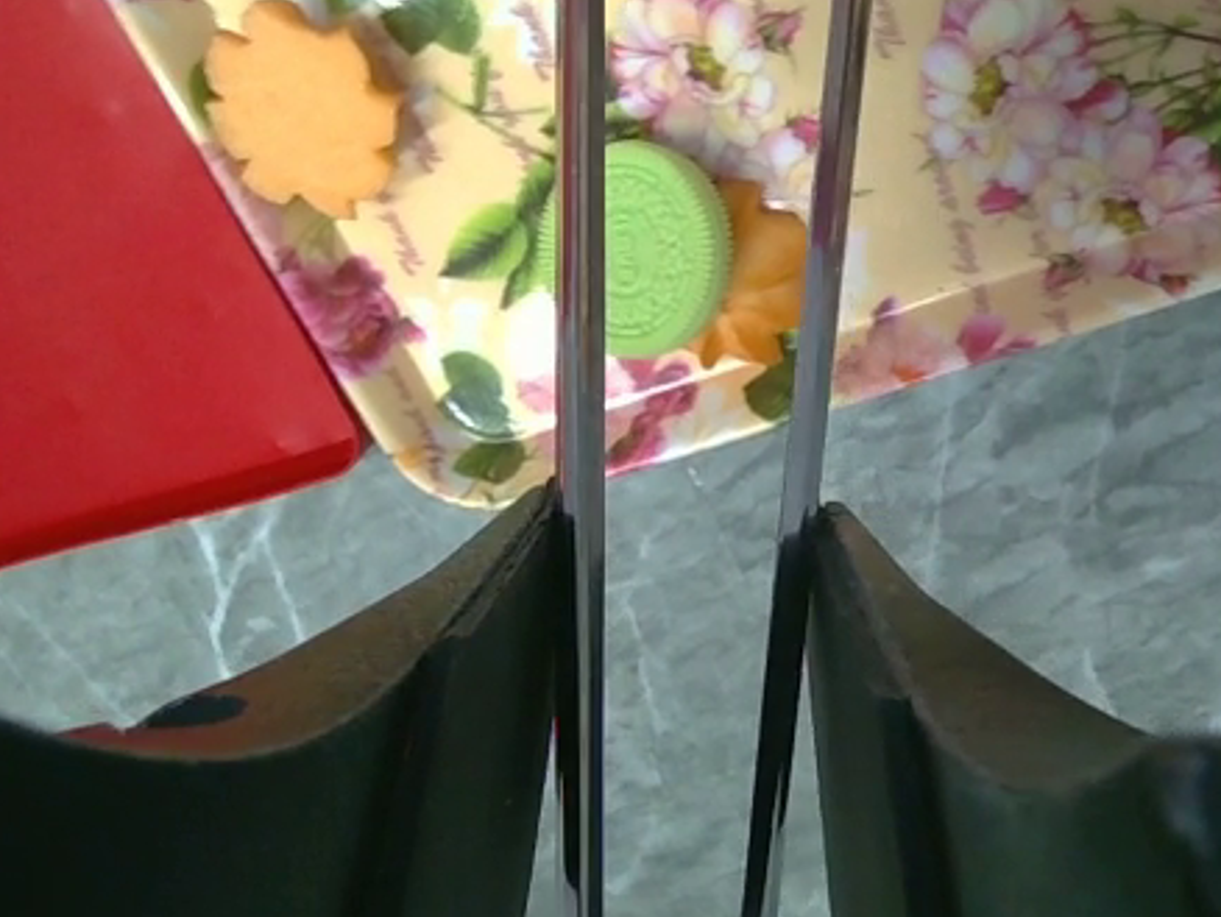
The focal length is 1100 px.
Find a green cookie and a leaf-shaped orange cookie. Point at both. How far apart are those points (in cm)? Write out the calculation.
Green cookie: pixel (667, 221), depth: about 21.6 cm
Leaf-shaped orange cookie: pixel (302, 115), depth: about 22.5 cm
Difference in the image plane: about 8.0 cm
Depth difference = 22.5 - 21.6 = 0.9 cm
Distance = sqrt(difference in the image plane^2 + depth difference^2) = sqrt(8.0^2 + 0.9^2) = 8.1 cm
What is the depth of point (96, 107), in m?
0.25
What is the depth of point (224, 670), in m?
0.33
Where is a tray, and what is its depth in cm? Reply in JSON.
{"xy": [1094, 146], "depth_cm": 21.5}
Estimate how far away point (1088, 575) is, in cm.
26.3
